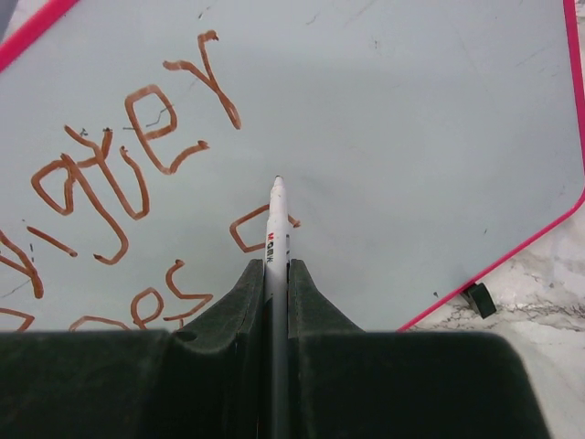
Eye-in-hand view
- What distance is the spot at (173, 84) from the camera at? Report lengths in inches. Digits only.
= 6.6
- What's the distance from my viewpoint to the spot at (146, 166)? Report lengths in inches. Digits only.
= 7.2
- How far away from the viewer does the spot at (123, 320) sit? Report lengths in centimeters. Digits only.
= 22.1
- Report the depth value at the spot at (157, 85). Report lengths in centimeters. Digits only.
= 16.5
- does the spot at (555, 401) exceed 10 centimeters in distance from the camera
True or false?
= true
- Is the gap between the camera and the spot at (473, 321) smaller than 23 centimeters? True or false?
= false
